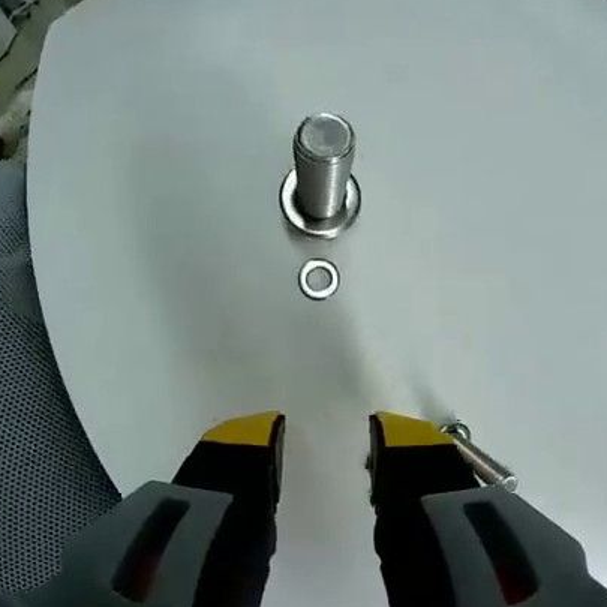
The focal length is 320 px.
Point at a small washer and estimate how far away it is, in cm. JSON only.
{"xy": [316, 263], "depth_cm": 15.2}
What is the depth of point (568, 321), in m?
0.149
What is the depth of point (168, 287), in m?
0.151
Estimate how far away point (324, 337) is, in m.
0.148
